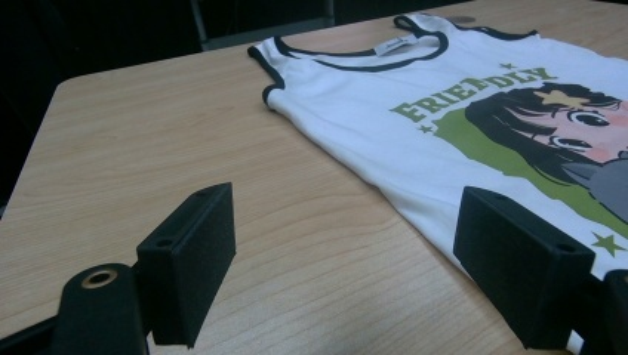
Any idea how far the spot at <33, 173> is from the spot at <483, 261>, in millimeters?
They're about 288 mm apart.

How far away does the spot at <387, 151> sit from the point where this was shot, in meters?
The camera is 0.217 m from the spot at <387, 151>.

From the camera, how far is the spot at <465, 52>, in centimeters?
Approximately 35.8 cm.

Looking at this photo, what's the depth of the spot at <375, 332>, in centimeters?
12.7 cm from the camera.

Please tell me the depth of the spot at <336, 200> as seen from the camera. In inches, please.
7.4 in from the camera.

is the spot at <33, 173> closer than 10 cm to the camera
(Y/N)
N.

